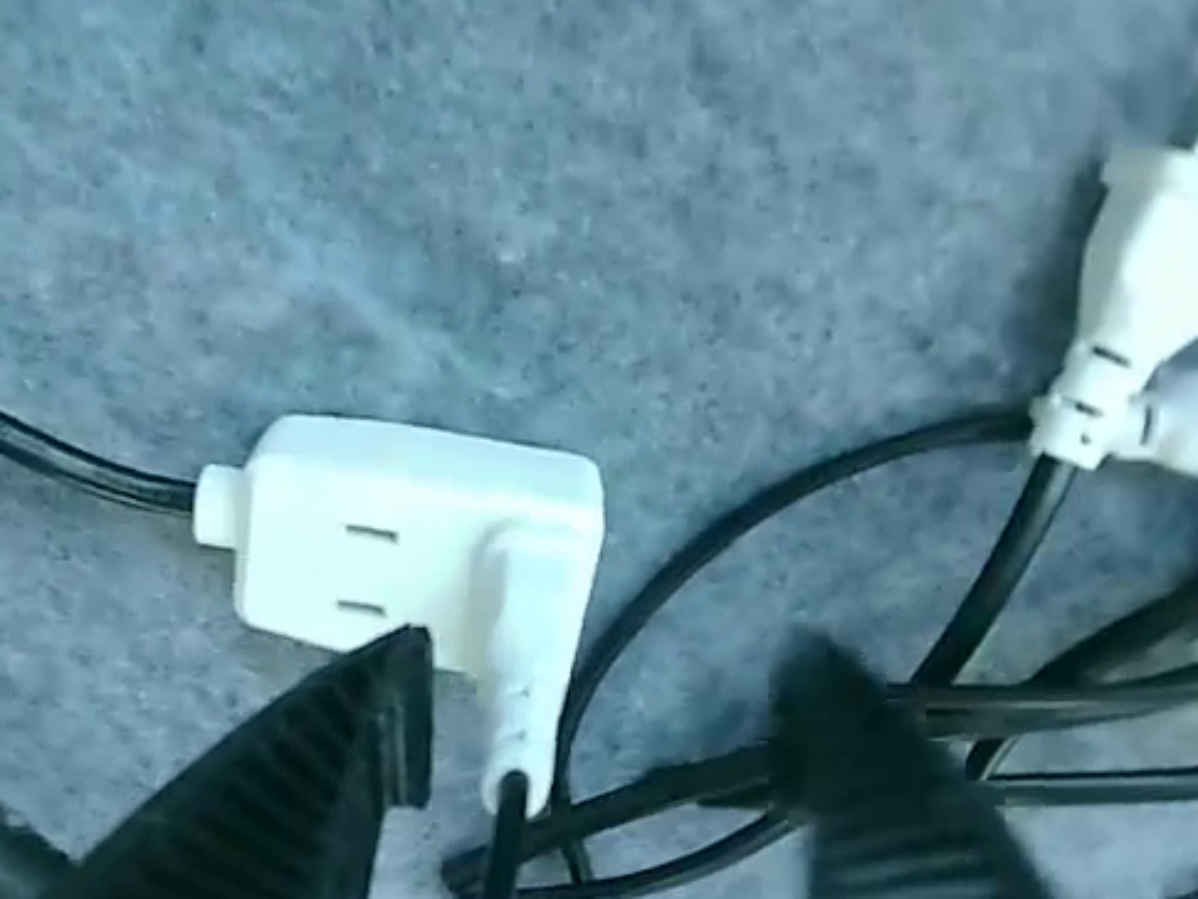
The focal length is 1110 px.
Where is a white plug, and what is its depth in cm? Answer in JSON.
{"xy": [361, 527], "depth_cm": 16.3}
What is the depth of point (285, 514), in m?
0.163
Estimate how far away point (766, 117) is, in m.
0.150
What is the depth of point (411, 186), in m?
0.154
